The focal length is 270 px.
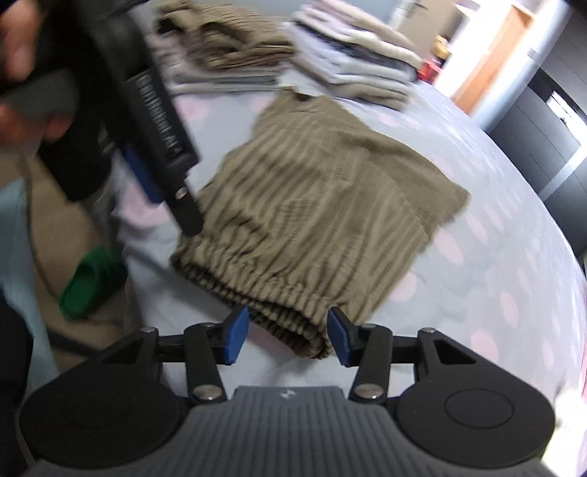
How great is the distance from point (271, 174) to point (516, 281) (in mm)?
545

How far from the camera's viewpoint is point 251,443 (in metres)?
0.042

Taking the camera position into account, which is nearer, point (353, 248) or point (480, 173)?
point (353, 248)

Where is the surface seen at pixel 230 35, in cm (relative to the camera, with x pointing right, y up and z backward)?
(-9.2, 31.7, -30.9)

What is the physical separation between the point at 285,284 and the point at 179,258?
8.8 centimetres

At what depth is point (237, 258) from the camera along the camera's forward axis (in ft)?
0.702

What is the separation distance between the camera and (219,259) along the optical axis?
0.206m

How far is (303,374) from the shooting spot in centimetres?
21.3

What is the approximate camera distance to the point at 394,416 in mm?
50

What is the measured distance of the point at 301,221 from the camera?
0.237 m

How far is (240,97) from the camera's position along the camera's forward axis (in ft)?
1.367

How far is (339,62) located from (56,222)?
3.602 ft

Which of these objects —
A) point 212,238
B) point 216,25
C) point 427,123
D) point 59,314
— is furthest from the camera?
point 427,123

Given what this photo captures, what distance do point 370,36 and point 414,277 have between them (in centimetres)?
50.5

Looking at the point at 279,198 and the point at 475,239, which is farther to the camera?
the point at 475,239

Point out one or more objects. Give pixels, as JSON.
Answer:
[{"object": "green slipper", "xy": [91, 283]}]

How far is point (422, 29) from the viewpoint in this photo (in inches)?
67.21

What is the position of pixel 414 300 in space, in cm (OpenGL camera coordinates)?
(14.3, -6.0, -30.0)
